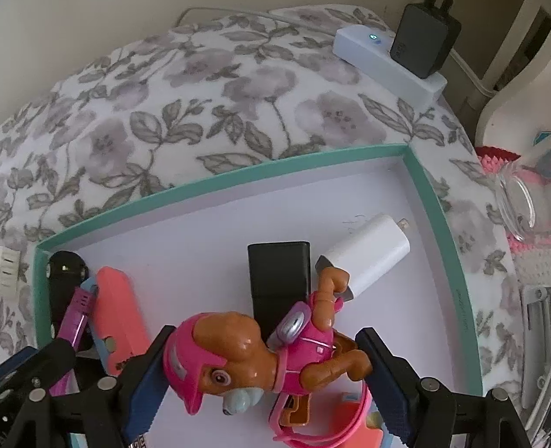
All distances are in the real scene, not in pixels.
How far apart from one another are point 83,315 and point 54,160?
0.198 m

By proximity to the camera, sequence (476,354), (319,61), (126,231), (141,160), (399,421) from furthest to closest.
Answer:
(319,61) > (141,160) > (126,231) > (476,354) > (399,421)

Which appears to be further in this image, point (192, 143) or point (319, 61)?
point (319, 61)

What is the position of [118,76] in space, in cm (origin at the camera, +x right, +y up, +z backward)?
(-18.8, 18.9, -25.2)

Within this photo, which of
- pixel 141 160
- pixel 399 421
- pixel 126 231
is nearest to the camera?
pixel 399 421

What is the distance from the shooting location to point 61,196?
0.646 feet

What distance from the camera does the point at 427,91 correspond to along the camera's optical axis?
192mm

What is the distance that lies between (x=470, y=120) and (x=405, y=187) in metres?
0.211

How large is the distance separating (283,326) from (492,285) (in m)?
0.183

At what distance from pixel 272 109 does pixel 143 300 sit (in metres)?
0.179

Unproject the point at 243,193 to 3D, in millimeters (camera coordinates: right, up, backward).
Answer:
(-21, 21, -178)

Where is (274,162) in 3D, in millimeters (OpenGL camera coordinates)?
(0, 37, -158)

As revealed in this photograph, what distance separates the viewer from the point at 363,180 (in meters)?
0.184

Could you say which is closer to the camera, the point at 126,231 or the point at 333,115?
the point at 126,231

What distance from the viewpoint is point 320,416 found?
0.432ft

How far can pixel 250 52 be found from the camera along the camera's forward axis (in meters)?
0.246

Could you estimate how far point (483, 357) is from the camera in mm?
137

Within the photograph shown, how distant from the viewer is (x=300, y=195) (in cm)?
18.2

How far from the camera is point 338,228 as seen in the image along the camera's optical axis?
173mm

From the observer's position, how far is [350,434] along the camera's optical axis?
3.96 inches

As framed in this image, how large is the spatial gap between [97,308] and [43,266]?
75 mm

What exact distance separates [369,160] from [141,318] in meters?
0.187
